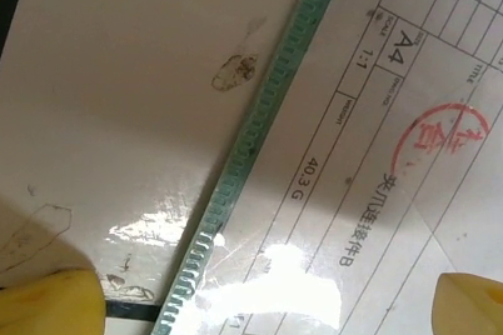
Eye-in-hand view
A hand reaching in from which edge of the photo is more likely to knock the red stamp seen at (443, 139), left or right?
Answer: right
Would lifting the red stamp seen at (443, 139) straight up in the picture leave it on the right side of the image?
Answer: yes
